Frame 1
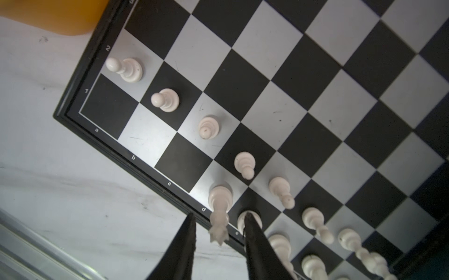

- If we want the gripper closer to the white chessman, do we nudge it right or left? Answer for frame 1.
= left
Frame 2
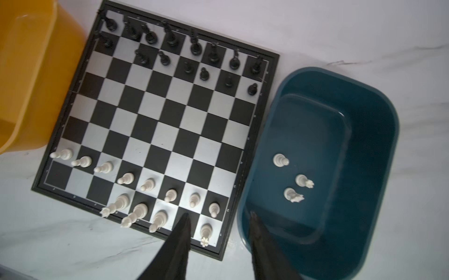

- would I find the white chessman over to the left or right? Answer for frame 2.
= left
